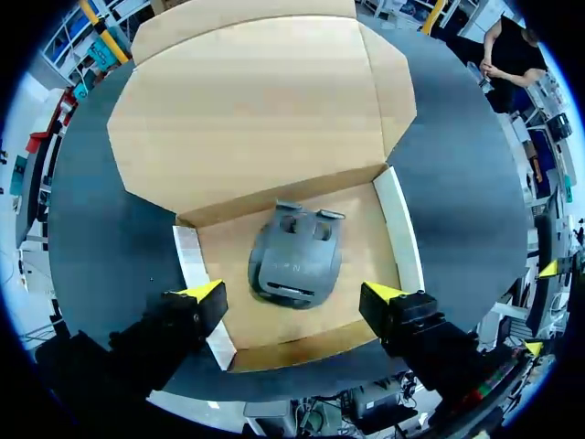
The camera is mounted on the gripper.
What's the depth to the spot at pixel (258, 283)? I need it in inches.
Approximately 6.3 in.
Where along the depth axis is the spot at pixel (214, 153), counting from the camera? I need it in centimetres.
The camera is 12.5 cm from the spot at pixel (214, 153).
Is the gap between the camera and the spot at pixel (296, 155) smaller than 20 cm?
yep
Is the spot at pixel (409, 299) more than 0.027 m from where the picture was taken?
yep
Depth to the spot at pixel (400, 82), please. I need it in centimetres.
Somewhere near 11.9 cm.
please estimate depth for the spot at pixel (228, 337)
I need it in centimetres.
Around 16.0 cm.
